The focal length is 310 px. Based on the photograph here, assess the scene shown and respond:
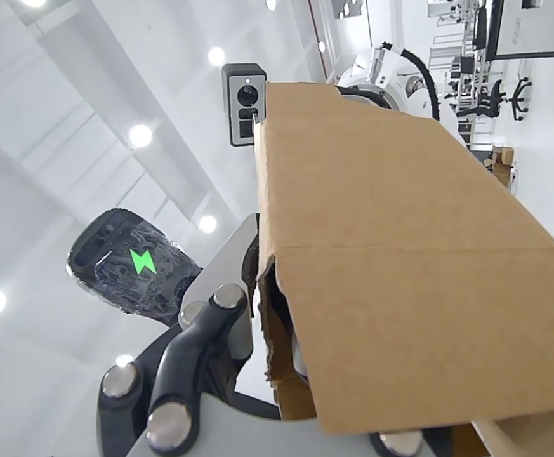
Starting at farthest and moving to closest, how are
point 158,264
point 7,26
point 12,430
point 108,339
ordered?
point 108,339 → point 12,430 → point 7,26 → point 158,264

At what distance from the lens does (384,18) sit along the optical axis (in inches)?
262.75

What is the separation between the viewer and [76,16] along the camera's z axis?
2955 millimetres

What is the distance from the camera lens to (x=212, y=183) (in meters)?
4.502

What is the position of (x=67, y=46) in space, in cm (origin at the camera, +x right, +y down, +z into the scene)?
(-210.9, -181.5, 297.6)

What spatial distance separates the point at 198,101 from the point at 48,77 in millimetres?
2088

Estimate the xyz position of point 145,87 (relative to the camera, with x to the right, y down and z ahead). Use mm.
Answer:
(-1554, -1606, 3514)

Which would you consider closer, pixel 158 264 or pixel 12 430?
pixel 158 264

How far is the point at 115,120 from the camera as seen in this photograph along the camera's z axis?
3.482 m

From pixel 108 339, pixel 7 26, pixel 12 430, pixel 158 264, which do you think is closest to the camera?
pixel 158 264

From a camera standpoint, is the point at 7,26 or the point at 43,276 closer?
the point at 7,26

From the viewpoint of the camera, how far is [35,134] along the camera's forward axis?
2.578 metres

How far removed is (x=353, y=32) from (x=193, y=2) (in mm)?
4656

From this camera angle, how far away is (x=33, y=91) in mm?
2505

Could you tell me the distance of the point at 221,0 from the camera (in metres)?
4.551

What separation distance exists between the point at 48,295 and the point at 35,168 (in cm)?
123.9

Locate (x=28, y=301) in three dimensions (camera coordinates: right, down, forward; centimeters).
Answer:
(-234.3, 69.7, 285.0)

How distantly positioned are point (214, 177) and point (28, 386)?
3.134m

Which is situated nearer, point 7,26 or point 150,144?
point 7,26

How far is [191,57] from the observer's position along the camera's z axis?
13.967 feet

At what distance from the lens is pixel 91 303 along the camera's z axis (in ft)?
11.006

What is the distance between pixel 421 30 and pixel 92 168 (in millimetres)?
7219

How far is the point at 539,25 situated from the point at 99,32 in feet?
12.353
